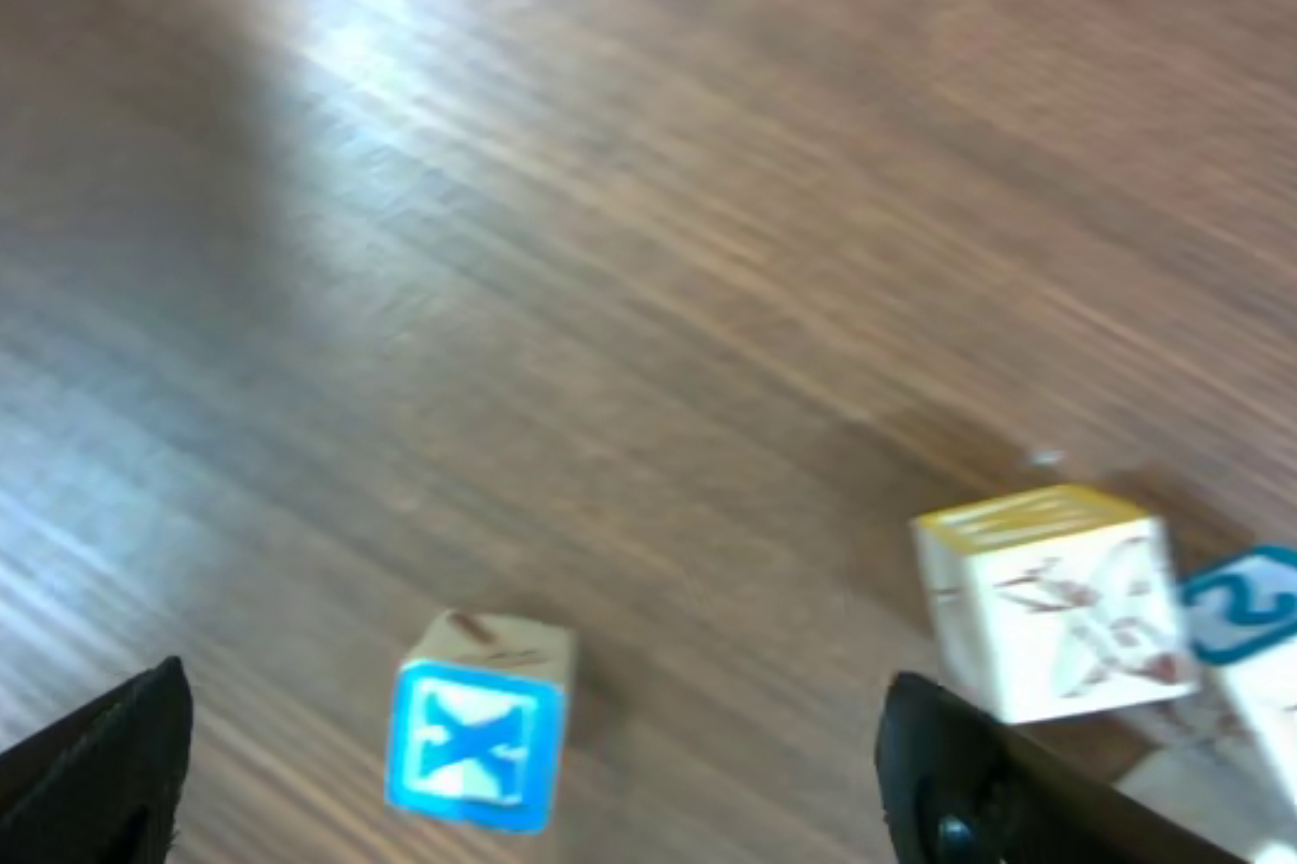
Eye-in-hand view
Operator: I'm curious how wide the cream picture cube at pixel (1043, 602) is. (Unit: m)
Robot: Approximately 0.041 m.
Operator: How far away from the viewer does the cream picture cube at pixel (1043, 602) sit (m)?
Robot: Roughly 0.129 m from the viewpoint.
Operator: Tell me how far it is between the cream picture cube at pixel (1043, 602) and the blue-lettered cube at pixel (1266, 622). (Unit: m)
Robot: Roughly 0.038 m in a straight line.
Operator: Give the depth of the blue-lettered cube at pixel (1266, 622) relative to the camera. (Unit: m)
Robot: Roughly 0.131 m.
